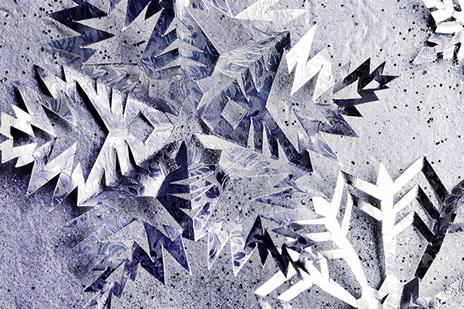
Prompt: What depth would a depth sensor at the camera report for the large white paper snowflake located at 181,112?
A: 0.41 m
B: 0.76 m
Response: A

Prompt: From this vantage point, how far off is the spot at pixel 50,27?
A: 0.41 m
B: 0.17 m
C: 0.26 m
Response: A

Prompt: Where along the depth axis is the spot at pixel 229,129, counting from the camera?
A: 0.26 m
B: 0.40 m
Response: B

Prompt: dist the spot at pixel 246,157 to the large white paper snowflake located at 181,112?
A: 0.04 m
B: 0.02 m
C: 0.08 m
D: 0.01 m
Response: A

